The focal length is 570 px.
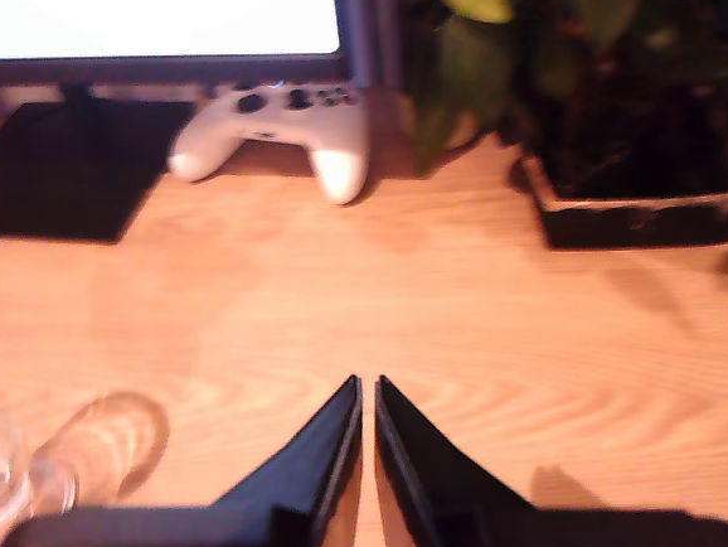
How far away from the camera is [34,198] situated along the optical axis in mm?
460

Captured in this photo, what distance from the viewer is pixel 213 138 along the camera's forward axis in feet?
1.452

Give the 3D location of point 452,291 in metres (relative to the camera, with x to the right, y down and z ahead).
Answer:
(0.055, 0.011, 0.356)

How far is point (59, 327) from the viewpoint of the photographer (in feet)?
1.213

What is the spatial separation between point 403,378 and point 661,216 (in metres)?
0.180

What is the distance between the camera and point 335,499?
0.090 m

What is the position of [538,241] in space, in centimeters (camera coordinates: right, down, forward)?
(11.5, -2.1, 37.9)

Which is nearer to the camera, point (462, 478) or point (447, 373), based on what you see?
point (462, 478)

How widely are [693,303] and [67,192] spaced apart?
45.4cm

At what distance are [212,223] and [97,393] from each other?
0.147 meters

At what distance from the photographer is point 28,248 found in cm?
42.7

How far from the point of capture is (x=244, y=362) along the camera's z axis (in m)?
0.336

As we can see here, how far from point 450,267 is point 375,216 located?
73 mm

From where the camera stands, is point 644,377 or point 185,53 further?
point 185,53

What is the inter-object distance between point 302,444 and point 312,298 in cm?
26.9

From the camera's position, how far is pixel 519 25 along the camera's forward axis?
0.306 metres

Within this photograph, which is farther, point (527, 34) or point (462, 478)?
point (527, 34)

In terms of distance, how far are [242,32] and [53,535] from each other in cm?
31.3

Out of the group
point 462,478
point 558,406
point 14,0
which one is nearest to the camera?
point 462,478

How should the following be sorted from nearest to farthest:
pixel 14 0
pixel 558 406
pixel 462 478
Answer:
pixel 462 478, pixel 558 406, pixel 14 0

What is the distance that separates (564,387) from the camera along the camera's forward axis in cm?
30.4

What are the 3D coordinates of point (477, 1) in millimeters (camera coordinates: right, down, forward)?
(56, -133, 282)

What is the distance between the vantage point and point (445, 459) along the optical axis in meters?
0.092
